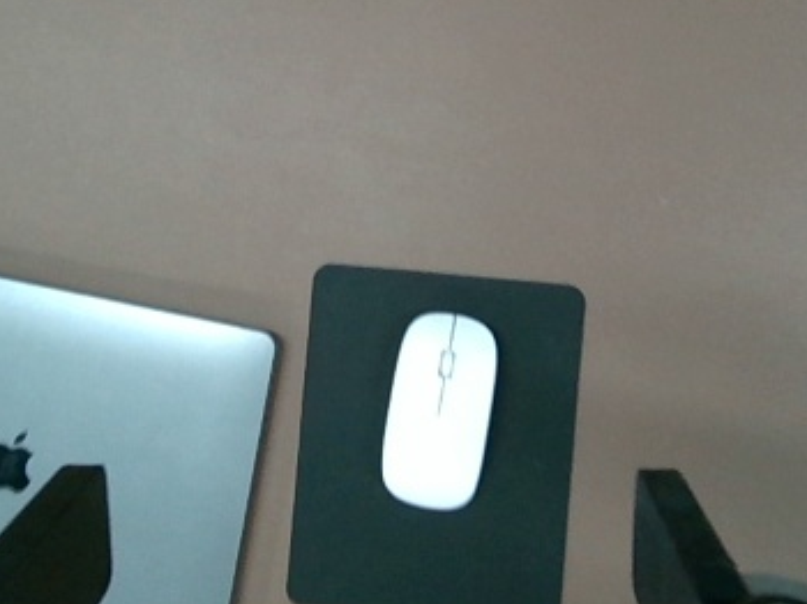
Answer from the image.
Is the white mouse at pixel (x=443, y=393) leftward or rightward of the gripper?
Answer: Easy: right.
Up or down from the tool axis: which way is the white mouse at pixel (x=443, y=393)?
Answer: Go down.
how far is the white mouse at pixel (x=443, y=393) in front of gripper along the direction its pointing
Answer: 34.9 centimeters from the fingertips.
